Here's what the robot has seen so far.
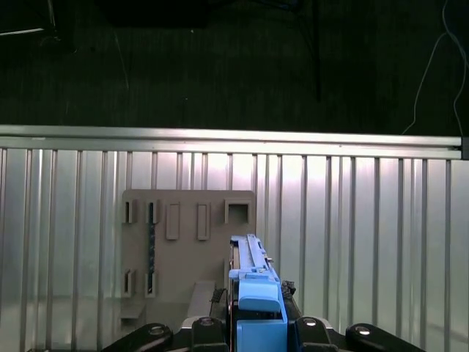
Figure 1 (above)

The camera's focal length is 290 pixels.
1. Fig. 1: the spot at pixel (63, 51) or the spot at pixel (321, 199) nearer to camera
the spot at pixel (321, 199)
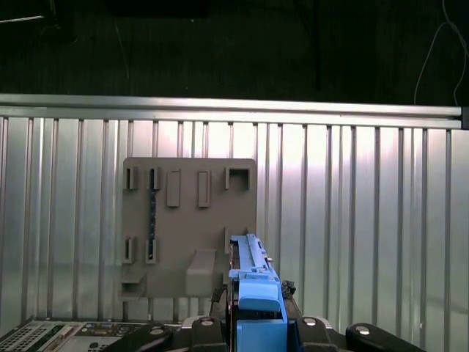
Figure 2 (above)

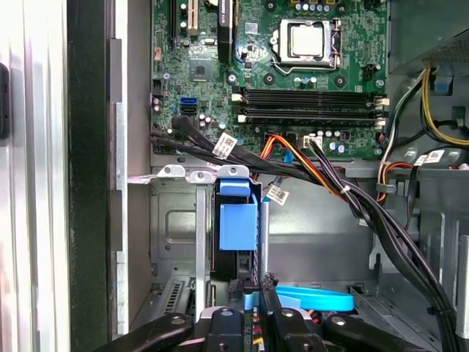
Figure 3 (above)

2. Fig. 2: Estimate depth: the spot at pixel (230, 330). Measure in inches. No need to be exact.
about 5 inches
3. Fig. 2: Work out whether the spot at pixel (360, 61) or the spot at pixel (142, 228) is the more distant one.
the spot at pixel (360, 61)
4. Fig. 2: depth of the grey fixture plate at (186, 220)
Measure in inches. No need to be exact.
about 18 inches
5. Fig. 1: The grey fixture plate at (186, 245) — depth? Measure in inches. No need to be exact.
about 18 inches
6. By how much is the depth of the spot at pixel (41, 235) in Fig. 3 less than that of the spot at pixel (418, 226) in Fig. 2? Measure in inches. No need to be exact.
6 inches
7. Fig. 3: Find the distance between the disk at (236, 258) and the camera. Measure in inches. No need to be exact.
about 7 inches
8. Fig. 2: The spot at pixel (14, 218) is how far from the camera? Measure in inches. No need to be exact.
about 18 inches
